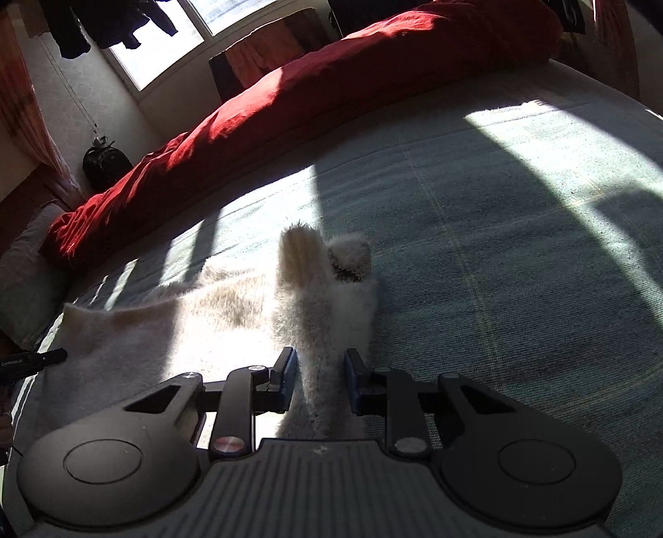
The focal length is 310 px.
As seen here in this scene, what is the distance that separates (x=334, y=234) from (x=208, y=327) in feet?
0.484

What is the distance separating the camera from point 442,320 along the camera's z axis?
185 millimetres

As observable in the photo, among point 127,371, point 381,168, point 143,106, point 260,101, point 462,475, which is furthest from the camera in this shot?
point 143,106

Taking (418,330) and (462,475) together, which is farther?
(418,330)

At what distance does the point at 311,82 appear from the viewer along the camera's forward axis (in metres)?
0.492

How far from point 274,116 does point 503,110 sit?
0.409m

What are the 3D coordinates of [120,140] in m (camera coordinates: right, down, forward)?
(-1.421, -1.036, 1.697)

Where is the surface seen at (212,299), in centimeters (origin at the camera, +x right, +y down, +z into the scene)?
(-9.1, 1.2, 25.3)

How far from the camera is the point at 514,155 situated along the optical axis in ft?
0.850

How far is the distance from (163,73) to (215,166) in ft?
6.631

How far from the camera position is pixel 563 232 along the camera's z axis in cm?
17.7

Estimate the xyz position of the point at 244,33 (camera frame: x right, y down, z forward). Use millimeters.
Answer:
(-517, -1731, 1557)

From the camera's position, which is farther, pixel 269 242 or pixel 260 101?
pixel 260 101

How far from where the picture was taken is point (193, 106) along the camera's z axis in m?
1.919

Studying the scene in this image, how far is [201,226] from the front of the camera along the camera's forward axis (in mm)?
526

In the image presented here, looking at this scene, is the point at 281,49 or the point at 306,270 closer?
the point at 306,270

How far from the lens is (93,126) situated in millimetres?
1472

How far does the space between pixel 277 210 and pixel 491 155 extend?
274 millimetres

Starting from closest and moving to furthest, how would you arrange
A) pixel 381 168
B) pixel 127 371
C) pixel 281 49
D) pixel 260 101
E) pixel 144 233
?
pixel 127 371 → pixel 381 168 → pixel 260 101 → pixel 144 233 → pixel 281 49

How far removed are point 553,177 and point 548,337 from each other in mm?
171

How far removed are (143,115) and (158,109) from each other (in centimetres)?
15.6

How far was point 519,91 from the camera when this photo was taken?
35.2 centimetres

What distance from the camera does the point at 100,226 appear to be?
2.502ft
